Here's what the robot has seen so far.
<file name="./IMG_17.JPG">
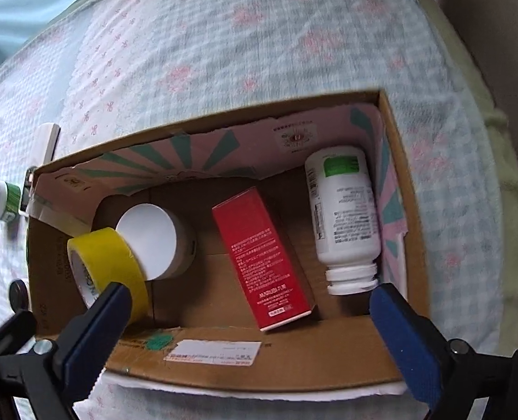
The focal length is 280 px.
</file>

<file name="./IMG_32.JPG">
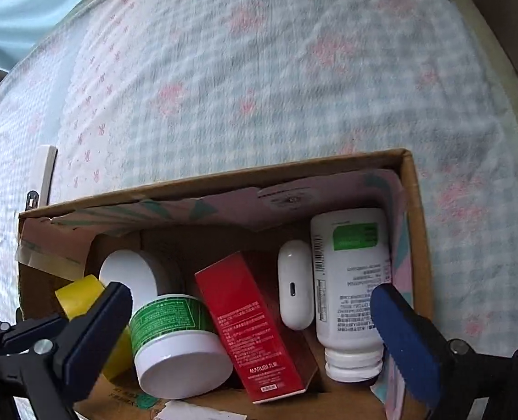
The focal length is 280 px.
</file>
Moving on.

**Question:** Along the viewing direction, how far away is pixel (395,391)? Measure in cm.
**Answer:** 11.1cm

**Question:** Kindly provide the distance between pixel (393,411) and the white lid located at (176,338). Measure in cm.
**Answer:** 13.7cm

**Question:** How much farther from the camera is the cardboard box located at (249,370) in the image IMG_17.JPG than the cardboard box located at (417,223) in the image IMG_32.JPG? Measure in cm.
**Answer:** 5.8cm

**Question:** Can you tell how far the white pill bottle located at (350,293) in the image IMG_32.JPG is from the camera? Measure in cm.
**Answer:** 14.7cm

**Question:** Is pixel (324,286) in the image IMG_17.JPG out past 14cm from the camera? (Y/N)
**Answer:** Y

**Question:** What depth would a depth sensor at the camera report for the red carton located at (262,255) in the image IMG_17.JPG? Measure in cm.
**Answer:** 20.4cm

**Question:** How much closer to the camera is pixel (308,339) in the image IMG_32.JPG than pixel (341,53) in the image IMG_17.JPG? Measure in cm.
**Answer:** 7.8cm

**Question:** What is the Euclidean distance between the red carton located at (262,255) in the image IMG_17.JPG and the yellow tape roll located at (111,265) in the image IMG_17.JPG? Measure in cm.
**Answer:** 12.4cm

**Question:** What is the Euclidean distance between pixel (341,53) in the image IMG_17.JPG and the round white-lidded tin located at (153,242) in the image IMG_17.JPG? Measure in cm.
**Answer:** 26.9cm

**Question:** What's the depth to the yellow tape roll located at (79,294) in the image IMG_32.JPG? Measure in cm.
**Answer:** 19.3cm

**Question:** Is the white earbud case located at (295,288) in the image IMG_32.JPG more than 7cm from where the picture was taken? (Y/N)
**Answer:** Y

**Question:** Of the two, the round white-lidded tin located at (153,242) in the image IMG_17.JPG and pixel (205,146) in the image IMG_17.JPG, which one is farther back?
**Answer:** the round white-lidded tin located at (153,242) in the image IMG_17.JPG

